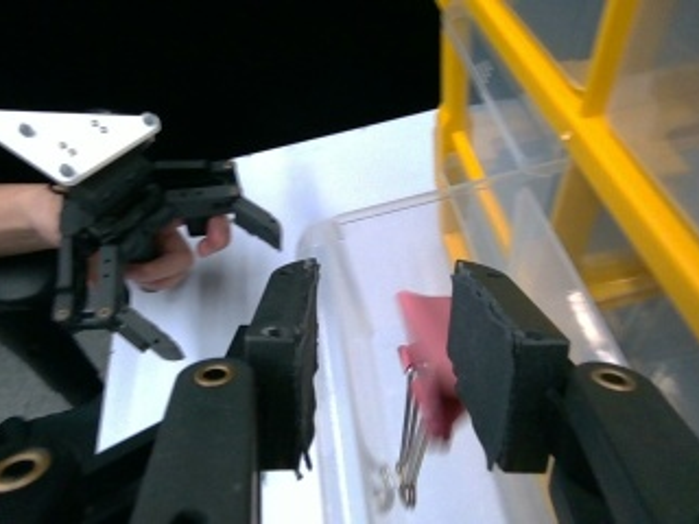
Is the separation between pixel (x=617, y=162) and the camera under 11 inches? Reply YES or NO.
YES

how about pixel (x=579, y=68), is it farther than 4 inches from the camera
Reply YES or NO.
YES

What's the distance to pixel (x=326, y=197) from the camera position?
About 17.9 inches from the camera.

is the camera less than 3 inches away from pixel (x=647, y=136)
Reply YES or NO.
NO

